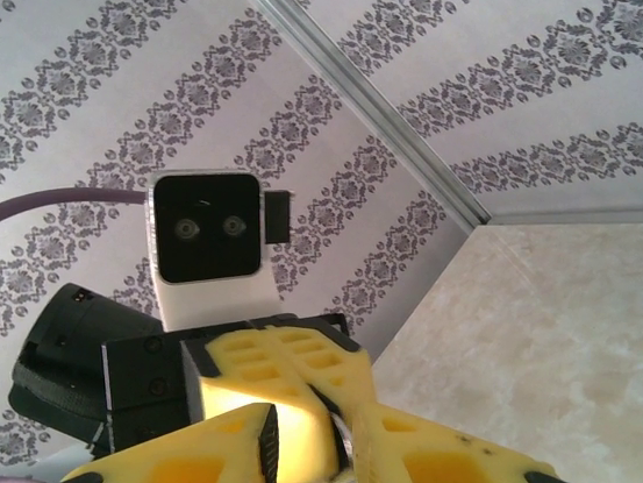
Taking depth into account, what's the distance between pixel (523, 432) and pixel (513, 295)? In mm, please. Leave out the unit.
198
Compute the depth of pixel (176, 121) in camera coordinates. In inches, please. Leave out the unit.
26.3
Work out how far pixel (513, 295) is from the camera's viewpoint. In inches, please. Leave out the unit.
23.3
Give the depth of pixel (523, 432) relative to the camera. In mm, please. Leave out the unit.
440
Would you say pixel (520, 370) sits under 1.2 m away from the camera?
Yes
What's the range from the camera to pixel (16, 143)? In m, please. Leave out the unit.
0.600
